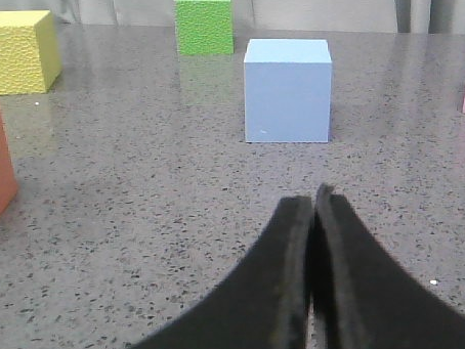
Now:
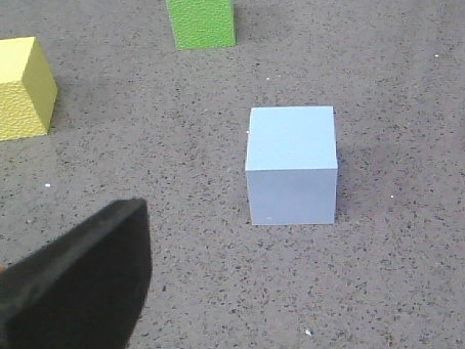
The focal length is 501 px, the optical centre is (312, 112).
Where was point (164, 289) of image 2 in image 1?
[153, 176]
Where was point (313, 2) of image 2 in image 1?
[306, 36]
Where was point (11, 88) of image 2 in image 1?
[23, 33]
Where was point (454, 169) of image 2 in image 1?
[443, 116]
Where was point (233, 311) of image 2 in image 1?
[224, 189]
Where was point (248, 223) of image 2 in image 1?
[242, 141]
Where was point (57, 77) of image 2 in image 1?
[61, 64]
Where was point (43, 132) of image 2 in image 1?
[42, 90]
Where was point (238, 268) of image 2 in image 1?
[230, 165]
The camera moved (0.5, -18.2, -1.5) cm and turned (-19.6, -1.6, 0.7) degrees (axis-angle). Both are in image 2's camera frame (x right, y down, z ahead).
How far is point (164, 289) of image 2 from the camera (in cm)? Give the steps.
In image 1: (153, 176)
Lens distortion: small
Without the rotation = (153, 176) rotated by (19.6, 1.6, -0.7) degrees = (166, 5)
Shift in y = 5 - 289 = -284 px
Pixels from centre = 5 - 112 = -107 px
Depth = (focal length · move down - pixels from centre · move ahead) / shift = (501 · (-18.2) - (-107) · (-1.5)) / (-284) = (-9118.2 - 160.5) / (-284) = -9278.7 / (-284) = 32.7 cm
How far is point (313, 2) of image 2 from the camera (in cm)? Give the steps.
In image 1: (306, 36)
Lens distortion: small
Without the rotation = (306, 36) rotated by (19.6, 1.6, -0.7) degrees = (318, -157)
Shift in y = -157 - 2 = -159 px
Pixels from centre = -157 - 112 = -269 px
Depth = (focal length · move down - pixels from centre · move ahead) / shift = (501 · (-18.2) - (-269) · (-1.5)) / (-159) = (-9118.2 - 403.5) / (-159) = -9521.7 / (-159) = 59.9 cm
